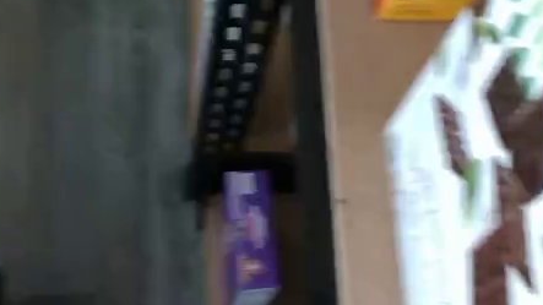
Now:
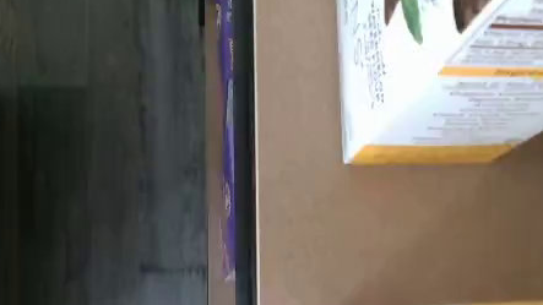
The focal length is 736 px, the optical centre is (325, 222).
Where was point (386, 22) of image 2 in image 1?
out of view
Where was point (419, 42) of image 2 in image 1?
out of view
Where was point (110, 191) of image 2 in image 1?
out of view
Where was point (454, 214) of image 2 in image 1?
out of view
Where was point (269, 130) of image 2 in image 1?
out of view
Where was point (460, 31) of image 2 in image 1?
out of view
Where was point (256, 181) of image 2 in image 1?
out of view
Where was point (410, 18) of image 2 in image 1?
out of view
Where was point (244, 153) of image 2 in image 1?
out of view
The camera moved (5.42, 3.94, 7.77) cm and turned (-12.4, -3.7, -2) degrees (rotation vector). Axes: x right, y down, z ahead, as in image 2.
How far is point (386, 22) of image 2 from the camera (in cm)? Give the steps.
Same point in image 1: out of view, so can't triangulate
Depth ~ 18.7 cm
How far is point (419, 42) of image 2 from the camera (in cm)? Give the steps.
Same point in image 1: out of view, so can't triangulate
Depth ~ 16.2 cm
